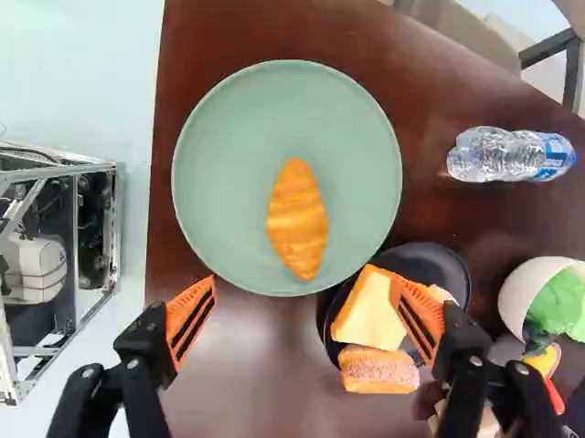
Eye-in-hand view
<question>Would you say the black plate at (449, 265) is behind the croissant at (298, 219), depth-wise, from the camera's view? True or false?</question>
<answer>True.</answer>
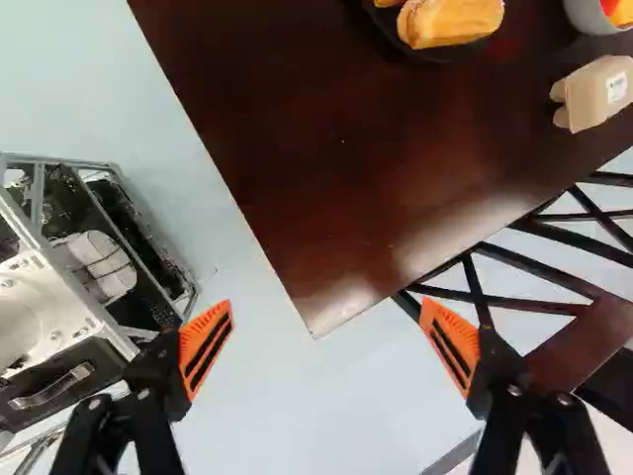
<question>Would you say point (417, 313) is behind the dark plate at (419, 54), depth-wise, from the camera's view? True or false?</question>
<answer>True.</answer>
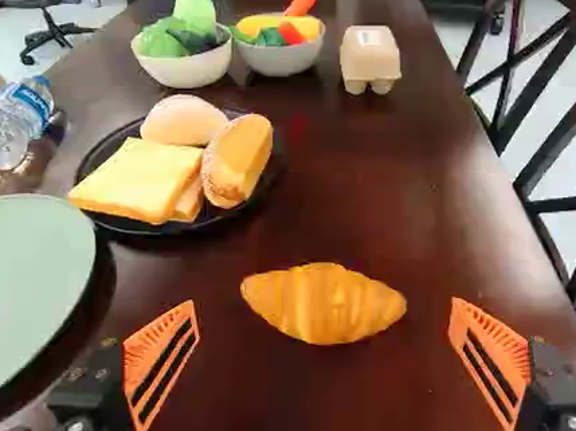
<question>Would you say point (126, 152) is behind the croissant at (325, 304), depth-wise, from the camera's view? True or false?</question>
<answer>True.</answer>
